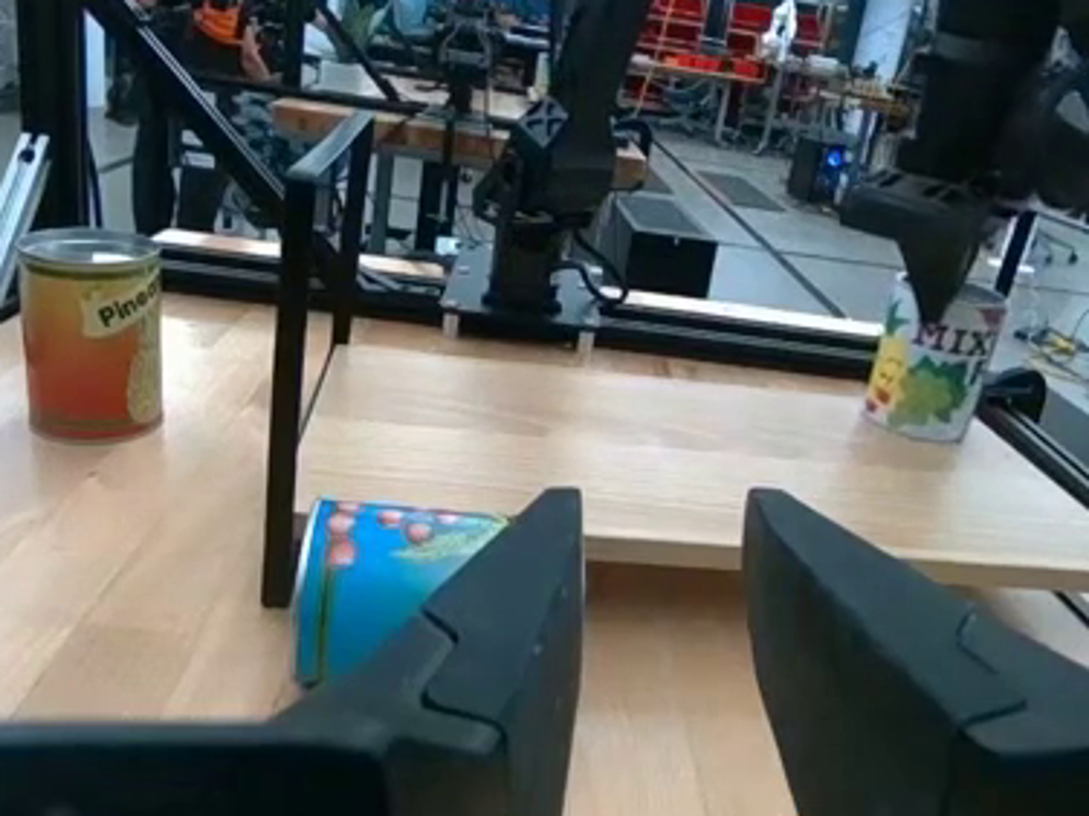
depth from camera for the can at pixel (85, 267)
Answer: approximately 45.7 centimeters
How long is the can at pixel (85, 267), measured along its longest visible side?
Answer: approximately 11.0 centimeters
